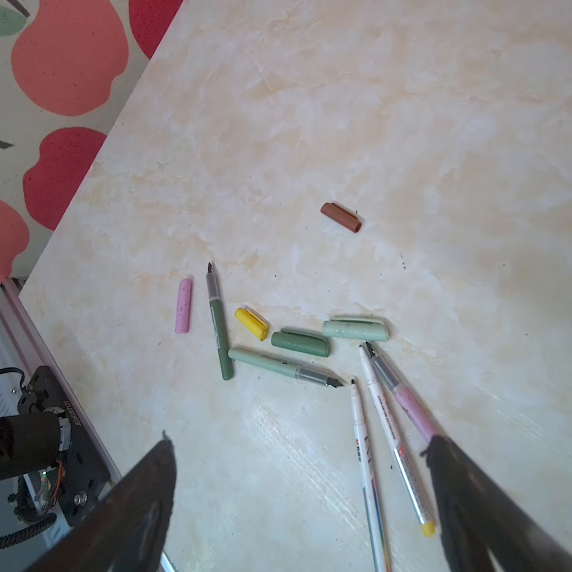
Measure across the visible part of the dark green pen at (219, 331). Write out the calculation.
Actual size ≈ 12.2 cm
Endpoints: (208, 263), (228, 379)
Size in pixels = √((228 - 208)² + (379 - 263)²) = 118 px
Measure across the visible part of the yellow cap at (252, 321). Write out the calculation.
Actual size ≈ 4.1 cm
Endpoints: (239, 308), (267, 335)
Size in pixels = √((267 - 239)² + (335 - 308)²) = 39 px
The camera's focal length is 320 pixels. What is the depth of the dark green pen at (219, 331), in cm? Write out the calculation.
Depth = focal length · actual size / size in pixels = 320 · 12.2 / 118 = 33.1 cm
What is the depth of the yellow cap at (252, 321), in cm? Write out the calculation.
Depth = focal length · actual size / size in pixels = 320 · 4.1 / 39 = 33.6 cm
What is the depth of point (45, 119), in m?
0.50
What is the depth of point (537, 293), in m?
0.23
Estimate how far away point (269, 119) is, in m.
0.38
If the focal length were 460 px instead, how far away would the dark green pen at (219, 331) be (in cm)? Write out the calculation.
Depth = focal length · actual size / size in pixels = 460 · 12.2 / 118 = 47.6 cm
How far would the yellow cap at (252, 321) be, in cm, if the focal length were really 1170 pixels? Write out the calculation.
Depth = focal length · actual size / size in pixels = 1170 · 4.1 / 39 = 123.0 cm
